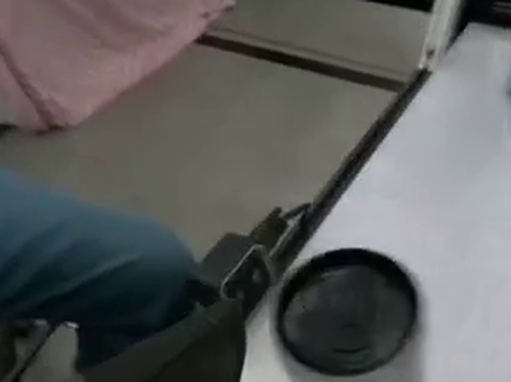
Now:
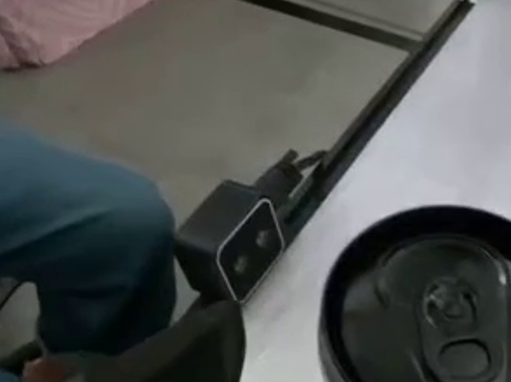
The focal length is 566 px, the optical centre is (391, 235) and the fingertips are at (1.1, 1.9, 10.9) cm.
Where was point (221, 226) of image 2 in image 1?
[225, 266]
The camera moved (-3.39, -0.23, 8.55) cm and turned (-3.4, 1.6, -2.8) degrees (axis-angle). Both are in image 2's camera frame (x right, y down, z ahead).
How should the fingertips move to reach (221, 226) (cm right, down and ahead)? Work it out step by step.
In image 1: (225, 266)
Lens distortion: small
With the camera's turn undone = (225, 266) rotated by (3.4, -1.6, 2.8) degrees = (207, 224)
Shift in x = 207 - 221 = -14 px
Pixels from centre = 207 - 391 = -184 px
Depth = (focal length × move right - pixels from centre × move ahead) / shift = (566 × (-3.39) - (-184) × 8.55) / (-14) = (-1918.74 - (-1573.2)) / (-14) = -345.54 / (-14) = 24.7 cm
Right of the camera = (x - centre x) × depth / focal length = (221 - 391) × 24.7 / 566 = -7.4 cm
Down from the camera = (y - centre y) × depth / focal length = (226 - 235) × 24.7 / 566 = -0.4 cm
From the fingertips = (right, down, depth) - fingertips = (-7.4, -0.4, 24.7) - (1.1, 1.9, 10.9) = (-8.5, -2.3, 13.8) cm
Would the fingertips close on that exact spot? no
